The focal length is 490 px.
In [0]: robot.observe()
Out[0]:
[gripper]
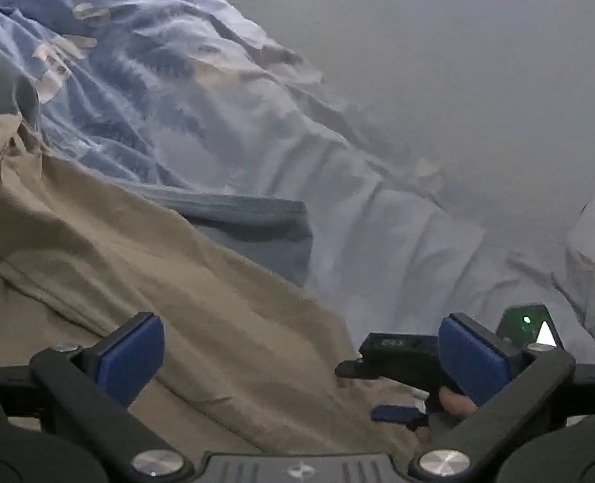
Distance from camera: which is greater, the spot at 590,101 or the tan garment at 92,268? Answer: The spot at 590,101 is the farther one.
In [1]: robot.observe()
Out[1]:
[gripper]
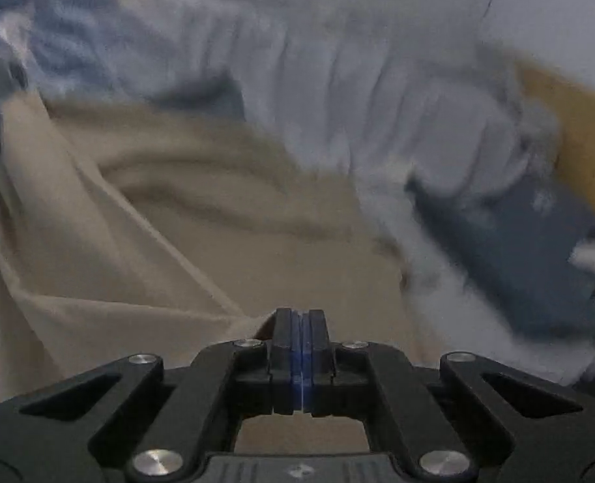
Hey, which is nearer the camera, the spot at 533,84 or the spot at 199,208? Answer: Should be the spot at 199,208.
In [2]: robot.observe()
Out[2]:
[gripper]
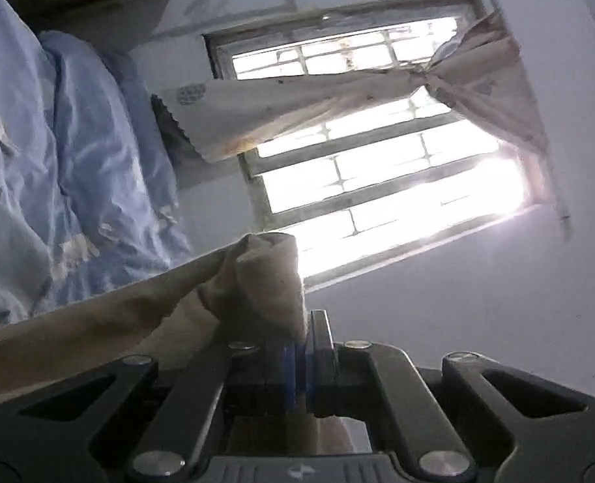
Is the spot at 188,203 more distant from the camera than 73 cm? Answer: yep
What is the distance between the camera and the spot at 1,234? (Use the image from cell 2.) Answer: Maybe 58.5 cm.
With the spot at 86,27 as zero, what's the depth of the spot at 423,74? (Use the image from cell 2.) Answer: By about 24.7 cm.
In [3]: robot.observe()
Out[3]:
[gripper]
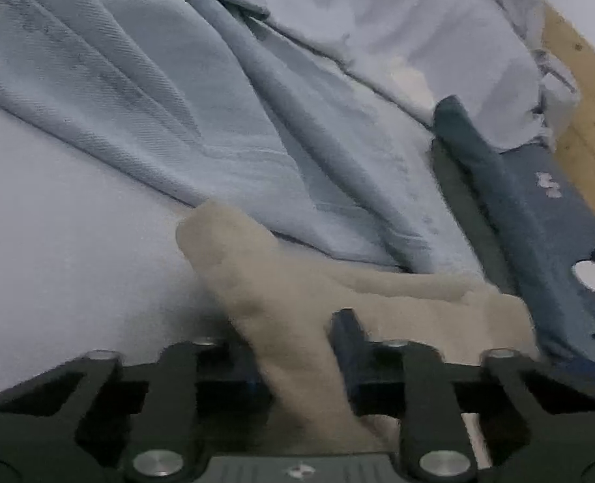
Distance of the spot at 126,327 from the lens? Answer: Around 12.6 cm.
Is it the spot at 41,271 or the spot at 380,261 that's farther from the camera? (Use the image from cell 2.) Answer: The spot at 380,261 is more distant.
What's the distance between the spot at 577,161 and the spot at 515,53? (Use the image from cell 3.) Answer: Just about 35.8 cm.
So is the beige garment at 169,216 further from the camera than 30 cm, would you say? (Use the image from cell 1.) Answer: yep
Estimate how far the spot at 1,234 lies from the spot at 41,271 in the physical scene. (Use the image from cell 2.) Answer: My estimate is 10.2 cm.
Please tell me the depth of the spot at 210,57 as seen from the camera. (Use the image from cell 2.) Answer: Close to 153.6 cm.
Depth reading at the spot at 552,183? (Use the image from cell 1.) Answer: Depth: 111.4 cm.
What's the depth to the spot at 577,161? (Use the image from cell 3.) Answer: I'd estimate 100.4 cm.
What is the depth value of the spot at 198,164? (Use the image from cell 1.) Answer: 57.3 cm, roughly.
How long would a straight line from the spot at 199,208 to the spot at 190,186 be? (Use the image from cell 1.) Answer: approx 3.4 cm
